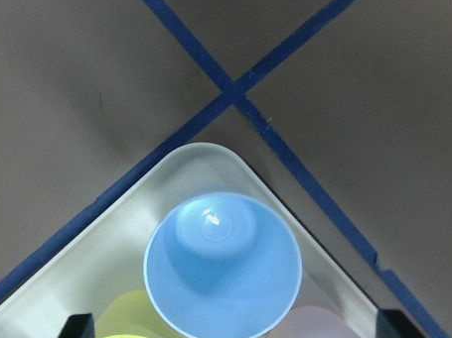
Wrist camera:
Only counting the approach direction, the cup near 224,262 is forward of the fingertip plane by 136 mm.
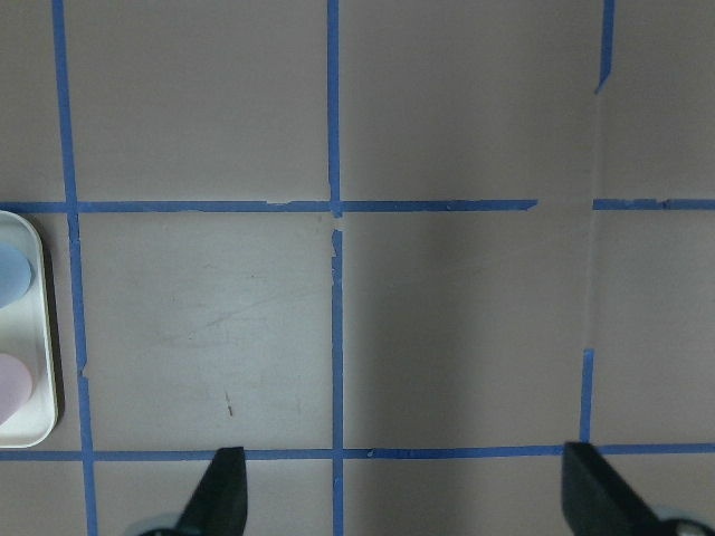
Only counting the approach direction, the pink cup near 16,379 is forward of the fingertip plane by 291 mm.
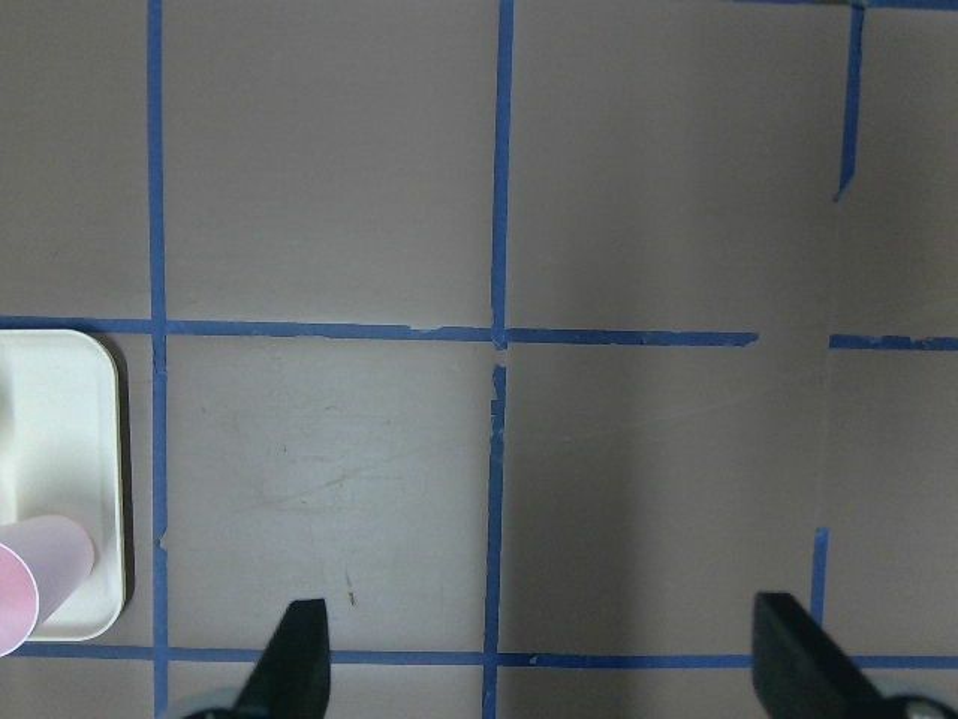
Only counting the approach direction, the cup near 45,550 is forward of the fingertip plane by 270 mm.
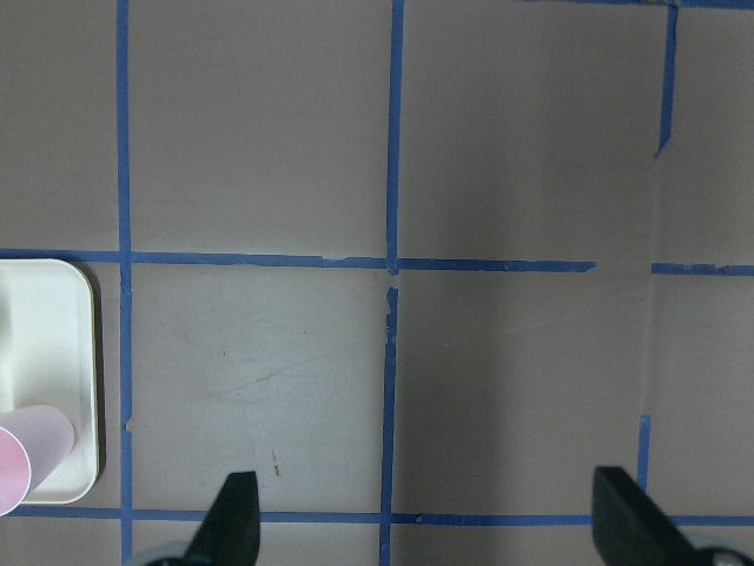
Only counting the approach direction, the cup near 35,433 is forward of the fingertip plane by 270 mm.
